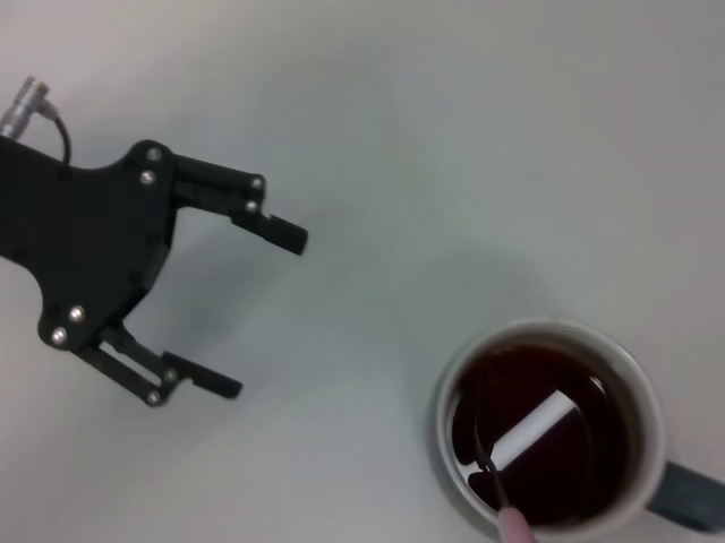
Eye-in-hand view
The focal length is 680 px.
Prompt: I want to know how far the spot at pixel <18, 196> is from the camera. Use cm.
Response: 24.5

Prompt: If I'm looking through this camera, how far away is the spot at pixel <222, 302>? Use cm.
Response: 37.6

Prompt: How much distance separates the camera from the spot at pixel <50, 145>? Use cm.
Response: 42.5

